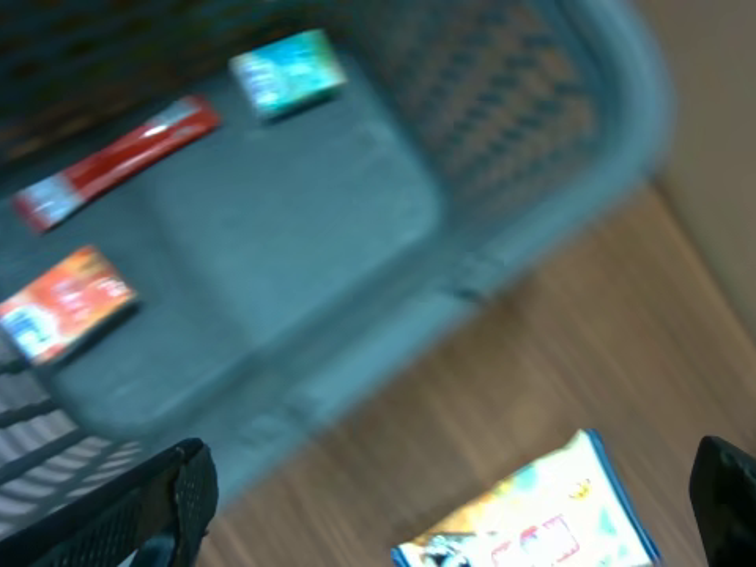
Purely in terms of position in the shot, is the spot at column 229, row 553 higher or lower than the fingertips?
The spot at column 229, row 553 is lower in the shot.
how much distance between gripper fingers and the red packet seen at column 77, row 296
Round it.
The distance from the fingertips to the red packet seen at column 77, row 296 is 39 centimeters.
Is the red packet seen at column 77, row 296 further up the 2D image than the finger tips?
Yes.
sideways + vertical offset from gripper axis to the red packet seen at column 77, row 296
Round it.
To line the gripper up with the red packet seen at column 77, row 296 in its own frame, it should move 28 centimeters to the left and 10 centimeters down.
